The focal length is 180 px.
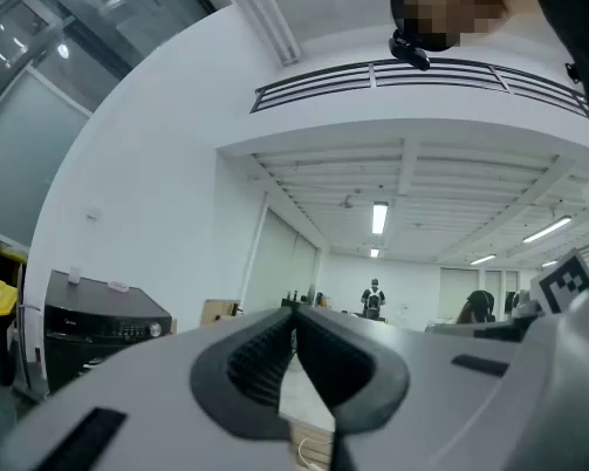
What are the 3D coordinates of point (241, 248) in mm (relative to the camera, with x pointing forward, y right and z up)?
(2350, -717, -189)

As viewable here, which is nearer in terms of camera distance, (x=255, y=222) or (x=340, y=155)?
(x=340, y=155)

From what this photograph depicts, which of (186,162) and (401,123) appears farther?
(186,162)

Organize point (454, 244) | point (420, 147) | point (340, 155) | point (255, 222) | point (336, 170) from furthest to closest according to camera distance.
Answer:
point (454, 244), point (255, 222), point (336, 170), point (340, 155), point (420, 147)

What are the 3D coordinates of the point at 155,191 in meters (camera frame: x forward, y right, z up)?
(1.235, -1.184, 0.356)

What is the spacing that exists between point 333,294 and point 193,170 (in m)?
5.580

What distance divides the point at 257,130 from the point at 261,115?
0.232 metres

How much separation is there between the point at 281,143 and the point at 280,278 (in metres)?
2.817

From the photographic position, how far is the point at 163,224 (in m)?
1.346

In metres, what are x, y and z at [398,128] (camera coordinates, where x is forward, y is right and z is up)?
(1.059, 0.776, 0.779)

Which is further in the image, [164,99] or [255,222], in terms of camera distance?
[255,222]

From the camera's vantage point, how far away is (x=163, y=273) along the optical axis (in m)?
1.382

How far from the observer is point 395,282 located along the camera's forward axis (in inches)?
210.70

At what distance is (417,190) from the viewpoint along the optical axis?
203.8cm

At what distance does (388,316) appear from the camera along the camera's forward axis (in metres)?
5.135

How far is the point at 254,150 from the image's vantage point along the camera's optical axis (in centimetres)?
168.8

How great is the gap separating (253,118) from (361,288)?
5.711 m

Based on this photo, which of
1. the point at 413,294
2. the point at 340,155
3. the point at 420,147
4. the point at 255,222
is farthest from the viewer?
the point at 413,294

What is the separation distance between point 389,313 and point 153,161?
6625mm

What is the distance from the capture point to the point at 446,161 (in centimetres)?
143.2

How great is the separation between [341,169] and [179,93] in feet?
6.476

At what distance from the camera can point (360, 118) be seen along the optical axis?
1098mm

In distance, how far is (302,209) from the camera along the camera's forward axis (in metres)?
3.648
